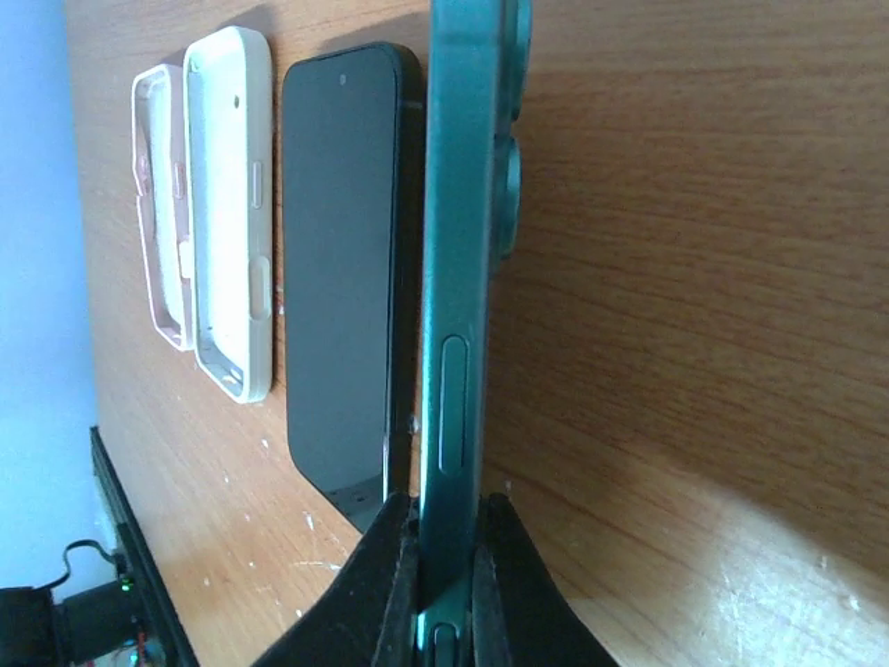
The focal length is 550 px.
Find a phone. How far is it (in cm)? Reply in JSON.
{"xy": [353, 104], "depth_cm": 14.8}
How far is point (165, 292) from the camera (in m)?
0.350
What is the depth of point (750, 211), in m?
0.085
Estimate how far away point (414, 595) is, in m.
0.065
